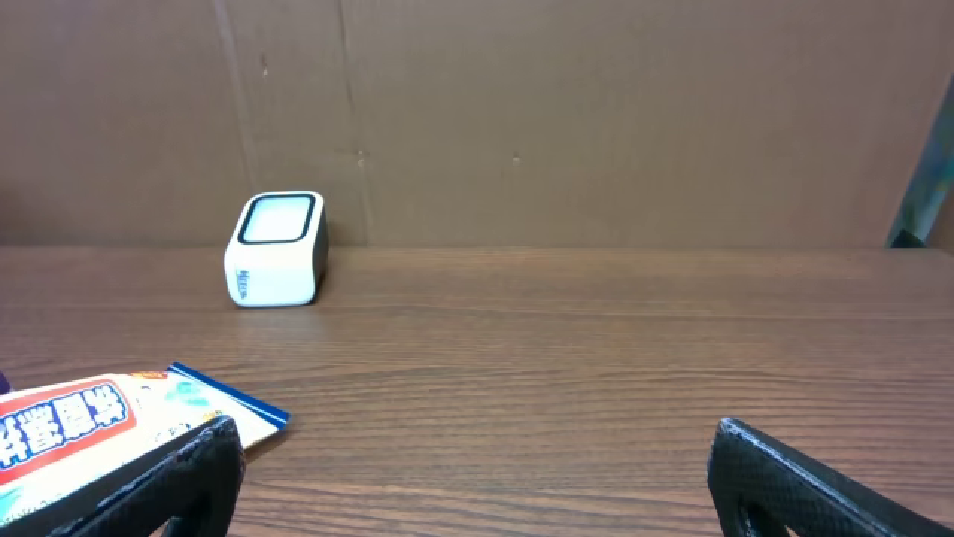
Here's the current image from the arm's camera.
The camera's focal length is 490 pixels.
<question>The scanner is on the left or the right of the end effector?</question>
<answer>left</answer>
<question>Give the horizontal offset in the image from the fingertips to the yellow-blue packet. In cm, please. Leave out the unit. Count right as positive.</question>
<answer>-22.5</answer>
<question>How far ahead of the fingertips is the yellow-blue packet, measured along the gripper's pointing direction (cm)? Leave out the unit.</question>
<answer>15.2</answer>
